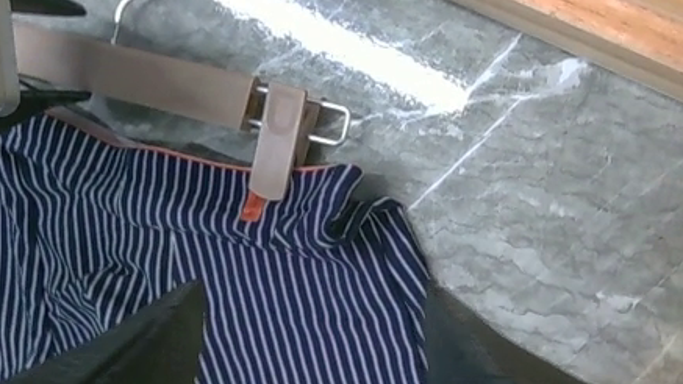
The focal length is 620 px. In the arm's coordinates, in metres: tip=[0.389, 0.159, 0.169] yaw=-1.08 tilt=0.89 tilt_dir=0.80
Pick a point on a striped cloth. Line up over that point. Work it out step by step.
Striped cloth: pixel (61, 231)
Going straight down, the gripper lands at: (438, 248)
Gap right in the picture ≈ -0.221 m
Gap up in the picture ≈ 0.004 m
Picture right, in the arm's axes = (cos(yaw), sin(yaw)) = (cos(-1.08), sin(-1.08)) = (0.471, -0.882)
Picture up, in the arm's axes = (-sin(yaw), cos(yaw)) = (0.882, 0.471)
Move = gap right * picture right + gap up * picture up = -0.221 * (0.471, -0.882) + 0.004 * (0.882, 0.471) = (-0.101, 0.197) m
New position = tip + move = (0.389, 0.159) + (-0.101, 0.197) = (0.288, 0.356) m
Distance to move = sqrt((-0.101)^2 + 0.197^2) = 0.221 m
Lined up before the move (within 0.02 m)? 0.221 >= 0.02, so no
